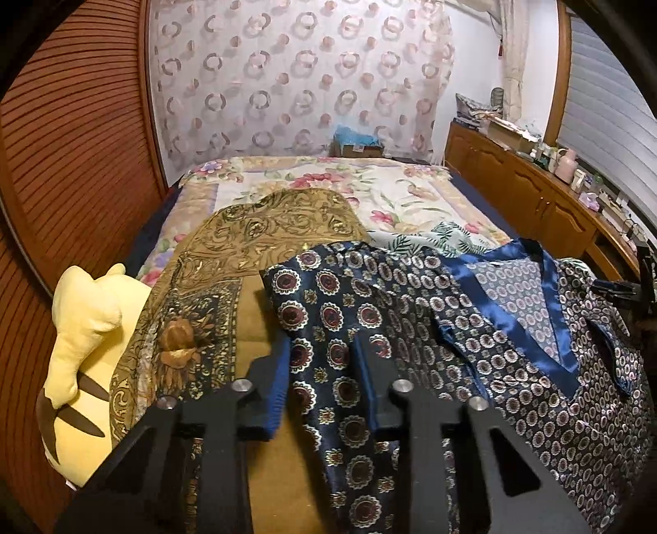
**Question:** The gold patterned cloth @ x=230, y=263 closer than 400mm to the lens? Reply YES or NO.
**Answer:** YES

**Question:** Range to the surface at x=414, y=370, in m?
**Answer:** The surface at x=414, y=370 lies at roughly 0.136m from the camera.

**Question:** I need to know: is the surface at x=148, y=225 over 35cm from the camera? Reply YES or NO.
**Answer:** YES

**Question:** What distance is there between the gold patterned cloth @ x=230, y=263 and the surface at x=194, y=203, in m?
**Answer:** The 3D distance between the gold patterned cloth @ x=230, y=263 and the surface at x=194, y=203 comes to 0.761m.

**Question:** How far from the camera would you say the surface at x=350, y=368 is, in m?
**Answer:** The distance from the camera to the surface at x=350, y=368 is 0.110m.

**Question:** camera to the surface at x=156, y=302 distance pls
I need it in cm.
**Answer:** Seen from the camera, the surface at x=156, y=302 lies at a depth of 15.7cm.

